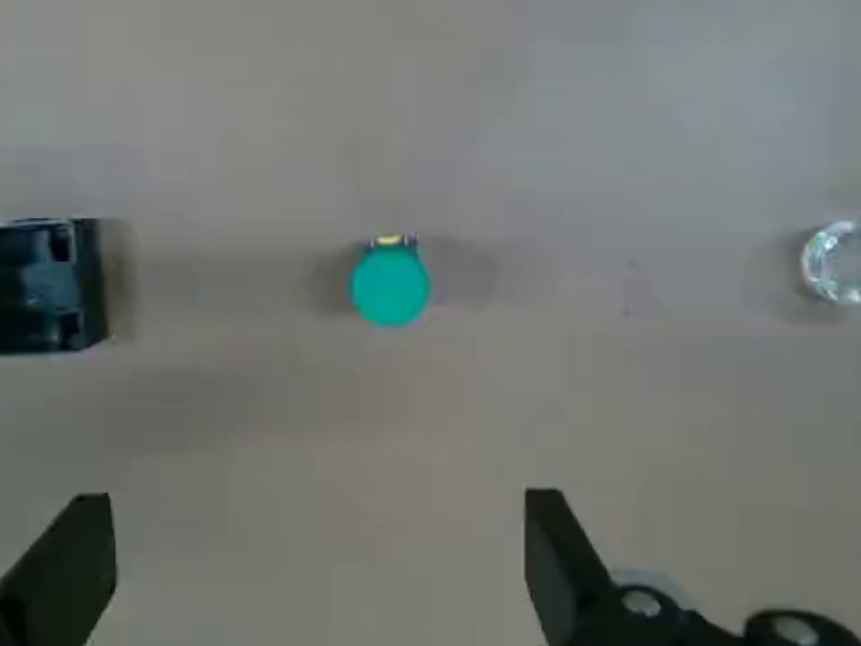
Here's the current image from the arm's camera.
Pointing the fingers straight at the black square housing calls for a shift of 18.4 centimeters left and 1.2 centimeters up.
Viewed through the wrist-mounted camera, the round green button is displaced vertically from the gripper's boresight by 1.9 centimeters up.
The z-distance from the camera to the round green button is 33.9 centimeters.
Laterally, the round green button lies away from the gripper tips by 2.1 centimeters right.
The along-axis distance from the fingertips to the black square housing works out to 25.0 centimeters.
